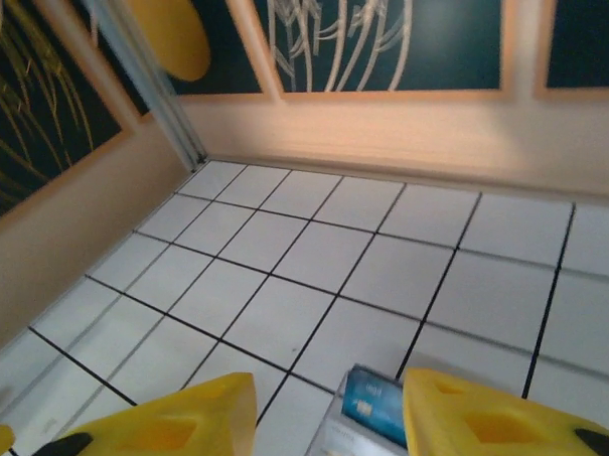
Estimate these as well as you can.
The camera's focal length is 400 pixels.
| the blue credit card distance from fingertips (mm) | 205 |
